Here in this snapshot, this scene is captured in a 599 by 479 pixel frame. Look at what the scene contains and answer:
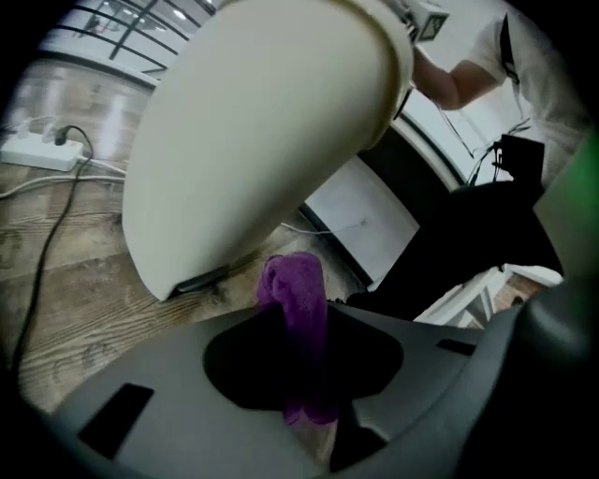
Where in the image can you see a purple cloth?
(301,300)

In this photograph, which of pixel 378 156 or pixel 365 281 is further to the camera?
pixel 365 281

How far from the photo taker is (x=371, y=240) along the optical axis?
1.183 metres

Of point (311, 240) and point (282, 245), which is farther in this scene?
point (311, 240)

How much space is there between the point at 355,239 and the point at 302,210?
558mm

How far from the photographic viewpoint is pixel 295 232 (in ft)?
2.798

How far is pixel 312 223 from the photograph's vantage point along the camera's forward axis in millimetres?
1320

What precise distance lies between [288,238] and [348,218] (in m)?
0.715

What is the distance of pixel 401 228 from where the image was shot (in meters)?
1.085

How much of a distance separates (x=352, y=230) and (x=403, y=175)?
62.9 centimetres

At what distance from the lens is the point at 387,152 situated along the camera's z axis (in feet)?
2.166

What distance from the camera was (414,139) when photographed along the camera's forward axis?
387 millimetres

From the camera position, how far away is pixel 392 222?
110.4 cm

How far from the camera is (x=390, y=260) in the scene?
114.7 cm

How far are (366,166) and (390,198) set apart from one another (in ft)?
1.146

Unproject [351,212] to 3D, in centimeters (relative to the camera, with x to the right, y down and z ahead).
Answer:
(46.1, -20.0, 120.4)

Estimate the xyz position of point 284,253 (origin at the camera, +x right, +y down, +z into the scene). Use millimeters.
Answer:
(-64, 74, 590)
